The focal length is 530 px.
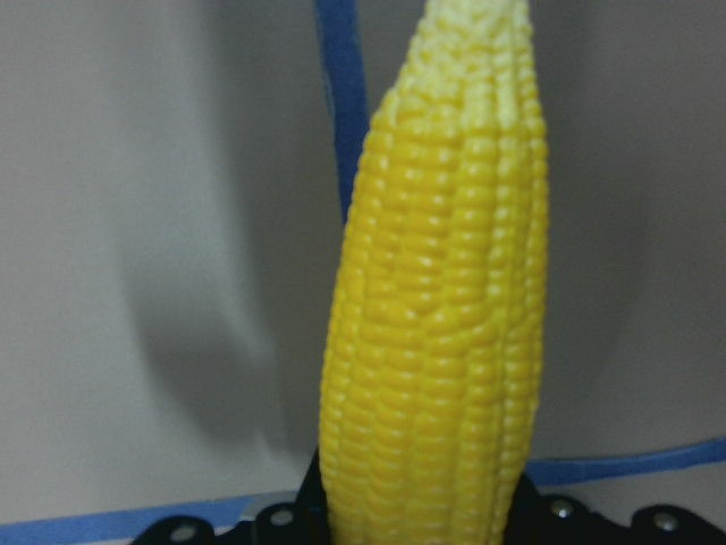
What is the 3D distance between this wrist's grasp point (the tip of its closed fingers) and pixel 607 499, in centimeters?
6.4

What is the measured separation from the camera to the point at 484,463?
0.337ft

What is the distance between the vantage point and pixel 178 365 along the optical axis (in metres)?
0.149

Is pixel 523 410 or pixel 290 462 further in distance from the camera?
pixel 290 462

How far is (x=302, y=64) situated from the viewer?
131 mm

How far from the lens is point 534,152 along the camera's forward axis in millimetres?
94

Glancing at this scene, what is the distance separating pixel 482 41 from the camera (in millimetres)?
89

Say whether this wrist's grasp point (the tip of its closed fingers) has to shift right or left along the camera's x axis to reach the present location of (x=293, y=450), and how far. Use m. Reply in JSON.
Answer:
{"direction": "left", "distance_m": 0.034}

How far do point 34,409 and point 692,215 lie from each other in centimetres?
19.2

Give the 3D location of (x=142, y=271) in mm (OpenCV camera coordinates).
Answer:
(-61, -1, 143)

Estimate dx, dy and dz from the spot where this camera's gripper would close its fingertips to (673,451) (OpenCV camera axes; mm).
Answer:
(82, -3, 1)

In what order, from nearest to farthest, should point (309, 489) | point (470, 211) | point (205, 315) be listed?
1. point (470, 211)
2. point (309, 489)
3. point (205, 315)

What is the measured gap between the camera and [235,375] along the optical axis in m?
0.151

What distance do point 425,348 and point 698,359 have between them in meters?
0.104

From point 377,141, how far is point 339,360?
4.3 centimetres

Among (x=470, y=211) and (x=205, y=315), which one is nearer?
(x=470, y=211)

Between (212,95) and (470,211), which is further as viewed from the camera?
(212,95)

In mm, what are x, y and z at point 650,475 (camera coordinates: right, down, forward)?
(88, 62, 163)

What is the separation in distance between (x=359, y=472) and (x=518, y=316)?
0.149ft

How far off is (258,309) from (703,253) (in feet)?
0.407

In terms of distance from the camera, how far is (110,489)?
0.158m

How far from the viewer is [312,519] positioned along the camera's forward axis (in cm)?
11.2

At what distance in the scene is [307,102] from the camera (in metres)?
0.134

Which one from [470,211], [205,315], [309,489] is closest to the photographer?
[470,211]

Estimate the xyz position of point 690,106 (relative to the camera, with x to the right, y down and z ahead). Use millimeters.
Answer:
(84, -44, 136)
